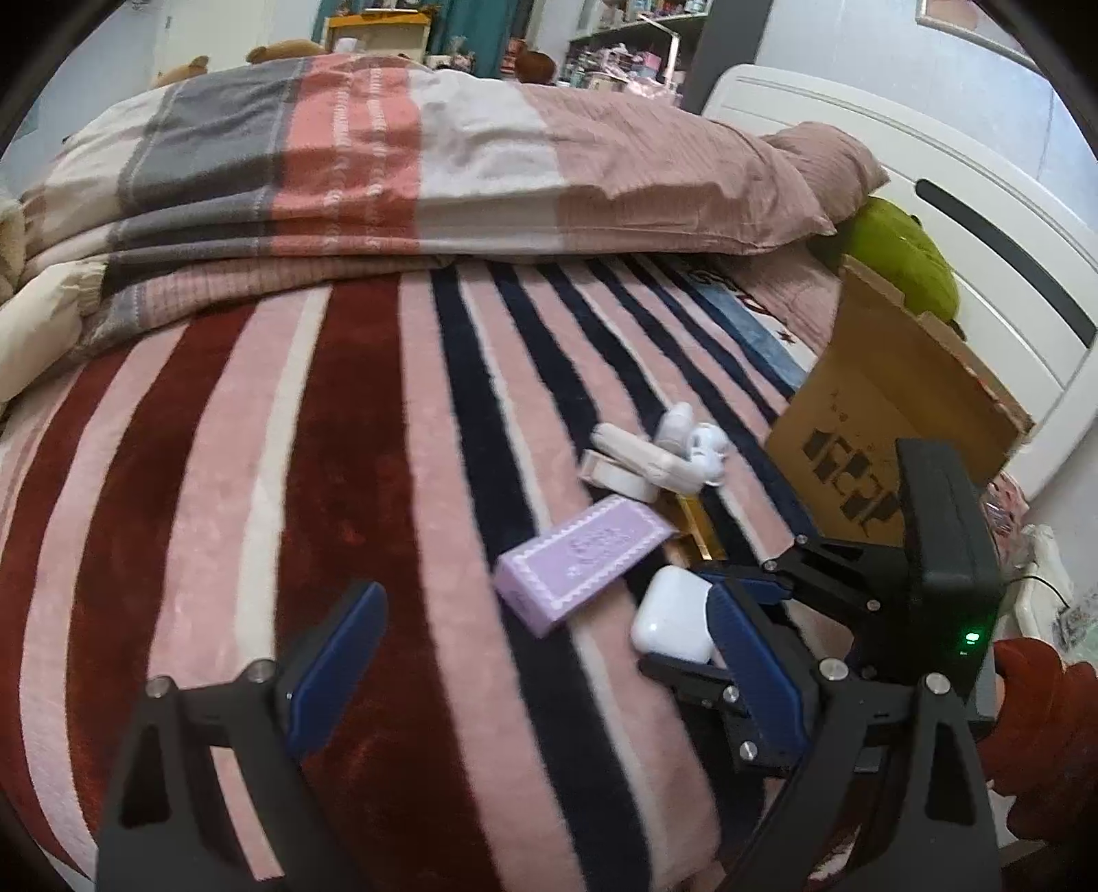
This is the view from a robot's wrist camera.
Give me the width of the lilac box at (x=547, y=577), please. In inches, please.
Roughly 1.4 inches.
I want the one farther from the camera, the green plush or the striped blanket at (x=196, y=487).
The green plush.
